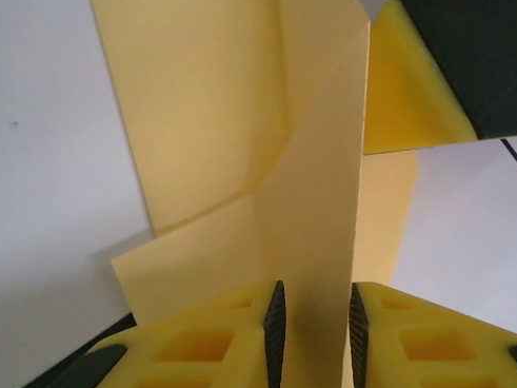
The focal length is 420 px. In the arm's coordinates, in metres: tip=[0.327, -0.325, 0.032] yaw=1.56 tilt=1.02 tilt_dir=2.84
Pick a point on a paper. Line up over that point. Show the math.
Paper: at (208, 73)
Going straight down, the gripper lands at: (317, 300)
Offset right in the picture ≈ -0.028 m
Offset up in the picture ≈ 0.071 m
Picture right, in the arm's axes = (cos(yaw), sin(yaw)) = (cos(1.56), sin(1.56)) = (0.011, 1.000)
Picture up, in the arm's axes = (-sin(yaw), cos(yaw)) = (-1.000, 0.011)
Move = offset right × picture right + offset up × picture up = -0.028 × (0.011, 1.000) + 0.071 × (-1.000, 0.011) = (-0.071, -0.027) m
Target = tip + move = (0.327, -0.325) + (-0.071, -0.027) = (0.256, -0.352) m
Distance to move = √((-0.071)² + (-0.027)²) = 0.076 m
Lined up already (within 0.02 m)? 0.076 ≥ 0.02, so no
